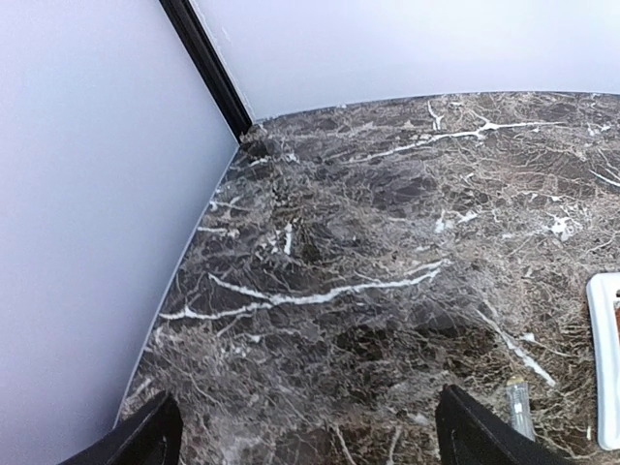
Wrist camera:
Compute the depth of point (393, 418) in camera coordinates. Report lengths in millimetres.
199 mm.
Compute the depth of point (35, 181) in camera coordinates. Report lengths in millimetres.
241 mm.
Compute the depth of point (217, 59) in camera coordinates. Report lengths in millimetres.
477 mm.
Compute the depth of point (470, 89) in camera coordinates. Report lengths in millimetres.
421 mm.
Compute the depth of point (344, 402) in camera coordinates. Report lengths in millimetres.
218 mm.
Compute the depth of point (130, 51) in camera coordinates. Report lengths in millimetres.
345 mm.
